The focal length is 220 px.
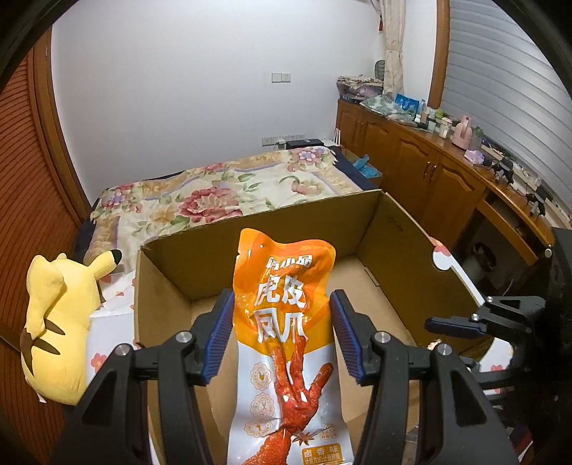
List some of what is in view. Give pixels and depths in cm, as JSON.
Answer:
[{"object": "silver screw", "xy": [184, 336], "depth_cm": 7.5}]

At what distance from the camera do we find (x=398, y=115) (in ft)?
4.302

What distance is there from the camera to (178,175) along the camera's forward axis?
107.6 centimetres

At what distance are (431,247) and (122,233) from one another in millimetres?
981

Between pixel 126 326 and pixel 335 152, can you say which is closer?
pixel 126 326

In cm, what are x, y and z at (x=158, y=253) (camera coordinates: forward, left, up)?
(21.0, 13.6, -1.7)

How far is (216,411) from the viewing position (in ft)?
0.605

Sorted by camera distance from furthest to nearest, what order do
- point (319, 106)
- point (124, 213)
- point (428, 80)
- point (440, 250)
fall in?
1. point (319, 106)
2. point (428, 80)
3. point (124, 213)
4. point (440, 250)

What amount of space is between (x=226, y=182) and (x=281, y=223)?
2.831 feet

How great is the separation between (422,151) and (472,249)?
791 mm

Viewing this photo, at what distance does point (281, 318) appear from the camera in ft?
0.375

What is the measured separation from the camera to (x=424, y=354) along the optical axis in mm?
64

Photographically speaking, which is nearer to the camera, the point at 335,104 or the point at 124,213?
the point at 124,213

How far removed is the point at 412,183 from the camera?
1335mm

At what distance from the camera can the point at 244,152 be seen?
1.908 meters

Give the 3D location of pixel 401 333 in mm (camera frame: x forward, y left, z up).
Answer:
(252, -162, -133)

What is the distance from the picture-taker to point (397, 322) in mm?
266

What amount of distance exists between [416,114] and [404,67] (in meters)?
0.525
